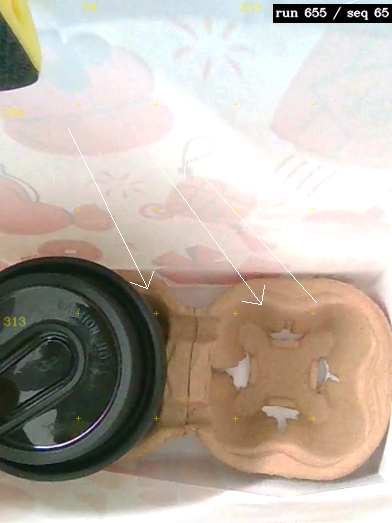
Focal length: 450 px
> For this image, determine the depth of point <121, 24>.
That's 10.5 centimeters.
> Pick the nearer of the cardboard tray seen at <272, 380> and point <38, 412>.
Point <38, 412>.
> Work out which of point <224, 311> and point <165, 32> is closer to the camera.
Point <165, 32> sits closer.
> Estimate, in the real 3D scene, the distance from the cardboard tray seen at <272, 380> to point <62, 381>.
The distance is about 13.9 centimeters.
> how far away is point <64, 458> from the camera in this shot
The depth is 16.1 centimeters.
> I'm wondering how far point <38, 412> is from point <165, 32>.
It comes to 13.1 centimeters.
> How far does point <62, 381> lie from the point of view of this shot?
Roughly 16.6 centimeters from the viewpoint.
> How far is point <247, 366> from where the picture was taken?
Depth: 26.9 centimeters.
